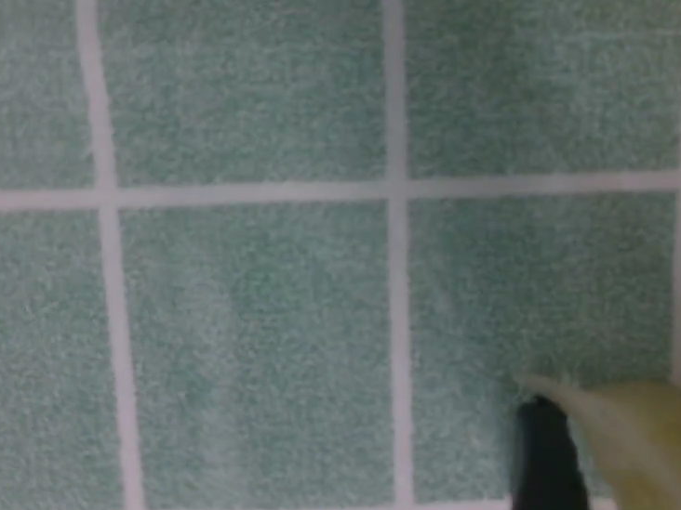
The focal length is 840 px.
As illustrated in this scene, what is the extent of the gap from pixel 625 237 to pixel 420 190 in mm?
31

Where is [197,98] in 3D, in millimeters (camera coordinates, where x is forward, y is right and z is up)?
(120, -20, 22)

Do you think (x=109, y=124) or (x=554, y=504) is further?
(x=109, y=124)

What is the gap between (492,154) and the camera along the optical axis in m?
0.119

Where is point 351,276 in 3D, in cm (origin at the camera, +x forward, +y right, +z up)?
(12.3, 0.2, -0.3)

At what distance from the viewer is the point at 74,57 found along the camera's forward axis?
0.119 metres

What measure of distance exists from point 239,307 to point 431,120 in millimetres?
39

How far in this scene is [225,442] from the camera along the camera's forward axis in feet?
0.421

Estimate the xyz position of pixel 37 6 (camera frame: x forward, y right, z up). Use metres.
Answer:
(0.118, -0.041, 0.034)

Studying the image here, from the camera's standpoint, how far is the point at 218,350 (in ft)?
0.412

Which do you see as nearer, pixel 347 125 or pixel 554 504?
pixel 554 504

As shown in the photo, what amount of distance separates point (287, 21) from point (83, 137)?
3.3cm

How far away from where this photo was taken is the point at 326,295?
124 millimetres

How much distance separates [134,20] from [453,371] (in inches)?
2.65

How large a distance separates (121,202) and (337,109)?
0.110 feet

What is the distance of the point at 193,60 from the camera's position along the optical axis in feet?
0.390

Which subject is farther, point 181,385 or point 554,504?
point 181,385

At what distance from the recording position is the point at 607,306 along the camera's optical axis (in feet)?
0.402

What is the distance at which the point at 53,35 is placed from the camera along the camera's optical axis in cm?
11.9

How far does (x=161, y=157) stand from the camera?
0.121m
